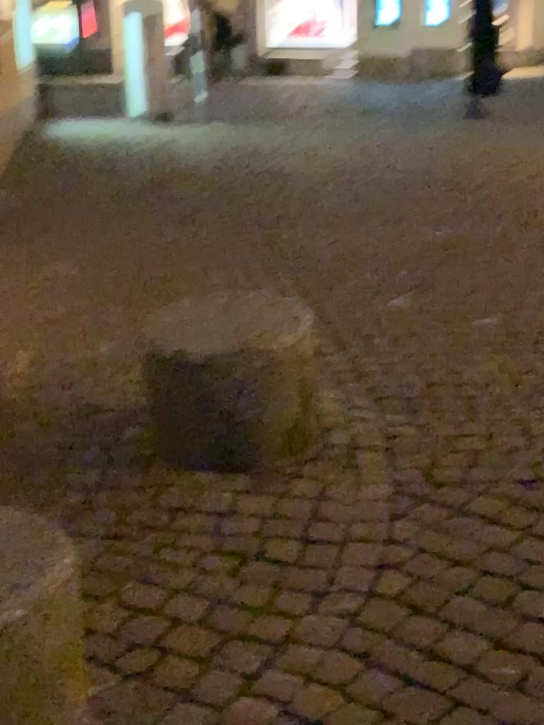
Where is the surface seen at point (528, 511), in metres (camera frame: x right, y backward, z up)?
(0.65, -2.73, -0.38)

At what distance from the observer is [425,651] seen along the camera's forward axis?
220cm

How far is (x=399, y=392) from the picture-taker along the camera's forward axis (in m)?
3.59

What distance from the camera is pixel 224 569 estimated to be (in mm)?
2563

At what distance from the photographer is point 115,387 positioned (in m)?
3.64

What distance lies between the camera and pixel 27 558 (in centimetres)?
183

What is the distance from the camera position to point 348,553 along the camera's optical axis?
261 centimetres

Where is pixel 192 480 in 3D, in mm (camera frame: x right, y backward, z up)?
(-213, -2975, -320)

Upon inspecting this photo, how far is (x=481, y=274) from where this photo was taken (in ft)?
16.1

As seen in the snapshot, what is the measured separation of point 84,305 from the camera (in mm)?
4525

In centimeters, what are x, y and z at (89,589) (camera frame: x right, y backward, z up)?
(-41, -248, -51)

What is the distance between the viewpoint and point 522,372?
372cm
